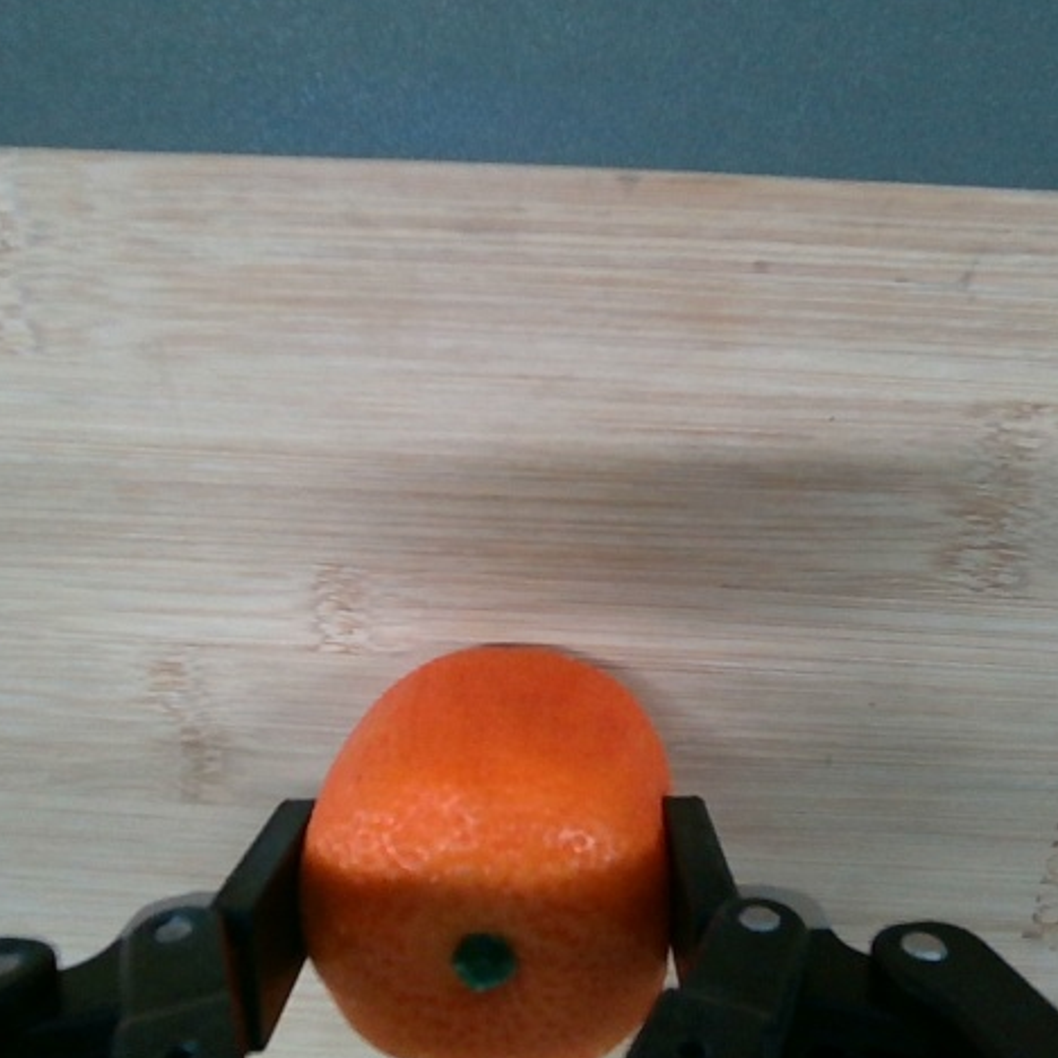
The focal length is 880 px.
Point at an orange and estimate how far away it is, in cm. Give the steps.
Pixel: (484, 853)
Edges: (304, 860), (665, 860)
Size in pixels = 665 − 304 = 361 px
True size ≈ 5.7 cm
Depth = focal length × true size / size in pixels = 880 × 5.7 / 361 = 13.9 cm
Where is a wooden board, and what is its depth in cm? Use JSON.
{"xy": [882, 469], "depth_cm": 15.9}
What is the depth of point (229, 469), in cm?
16.5
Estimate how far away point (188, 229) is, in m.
0.15
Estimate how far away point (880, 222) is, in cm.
14.8
